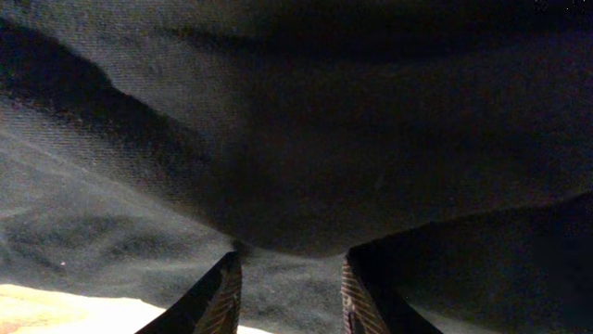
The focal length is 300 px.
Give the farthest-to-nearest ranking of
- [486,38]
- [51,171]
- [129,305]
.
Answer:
[129,305], [51,171], [486,38]

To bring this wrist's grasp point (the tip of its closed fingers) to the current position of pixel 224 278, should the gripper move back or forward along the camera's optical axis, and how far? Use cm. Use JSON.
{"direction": "back", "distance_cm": 2.1}

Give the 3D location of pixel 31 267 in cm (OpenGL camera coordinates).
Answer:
(-9.9, -3.9, -11.3)

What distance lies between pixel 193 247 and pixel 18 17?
0.075 metres

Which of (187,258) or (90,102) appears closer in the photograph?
(90,102)

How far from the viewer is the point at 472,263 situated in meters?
0.079

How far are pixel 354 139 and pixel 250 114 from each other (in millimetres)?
25

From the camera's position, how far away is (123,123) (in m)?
0.075

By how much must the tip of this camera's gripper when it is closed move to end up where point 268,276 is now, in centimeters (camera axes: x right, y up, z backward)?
(-0.8, -0.1, -0.1)

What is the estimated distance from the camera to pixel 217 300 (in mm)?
66

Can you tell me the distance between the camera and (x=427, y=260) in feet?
0.269

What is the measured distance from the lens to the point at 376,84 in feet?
0.213

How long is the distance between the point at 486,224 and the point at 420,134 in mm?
30

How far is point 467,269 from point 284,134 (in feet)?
0.200

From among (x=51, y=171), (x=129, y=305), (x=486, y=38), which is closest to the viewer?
(x=486, y=38)

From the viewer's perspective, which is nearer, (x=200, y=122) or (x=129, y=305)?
(x=200, y=122)

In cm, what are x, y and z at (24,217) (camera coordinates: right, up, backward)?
(-9.4, -1.8, -10.4)

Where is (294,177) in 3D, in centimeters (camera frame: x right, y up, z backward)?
(0.0, -0.3, -7.7)

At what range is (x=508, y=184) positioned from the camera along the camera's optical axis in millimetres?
69

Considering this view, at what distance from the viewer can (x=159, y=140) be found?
0.251 feet

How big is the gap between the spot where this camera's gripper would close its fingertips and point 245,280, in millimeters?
17

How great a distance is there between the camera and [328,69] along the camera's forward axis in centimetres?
6.4

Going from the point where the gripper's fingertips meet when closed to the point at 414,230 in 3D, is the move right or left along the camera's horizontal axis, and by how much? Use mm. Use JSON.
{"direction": "right", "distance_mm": 32}

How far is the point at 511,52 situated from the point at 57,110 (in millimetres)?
104

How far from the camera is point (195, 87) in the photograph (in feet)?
0.227

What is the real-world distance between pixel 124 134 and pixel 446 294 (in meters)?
0.097
